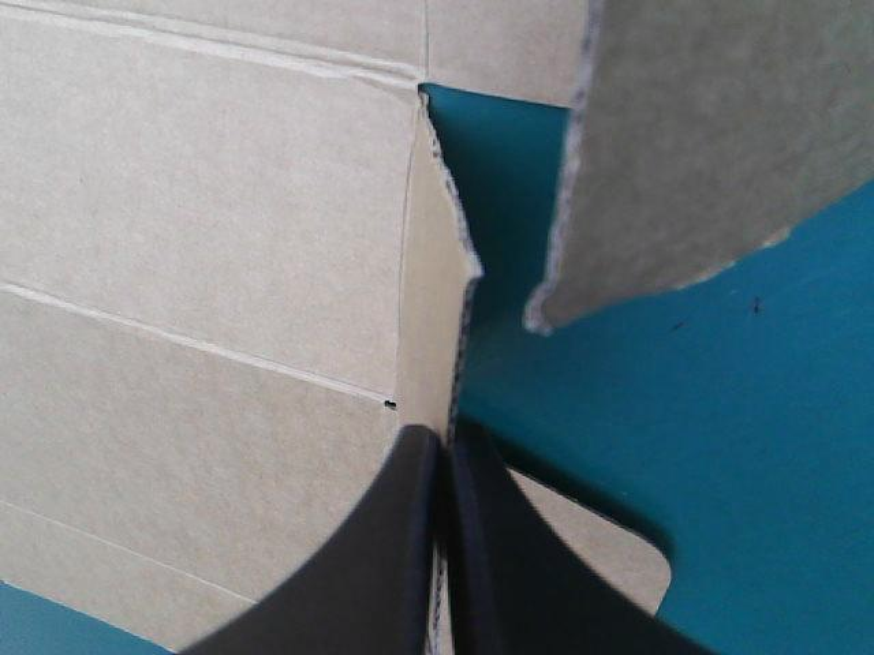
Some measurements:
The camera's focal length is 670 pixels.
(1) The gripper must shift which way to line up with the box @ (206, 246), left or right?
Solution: left
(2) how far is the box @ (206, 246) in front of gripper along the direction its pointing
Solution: 4.1in
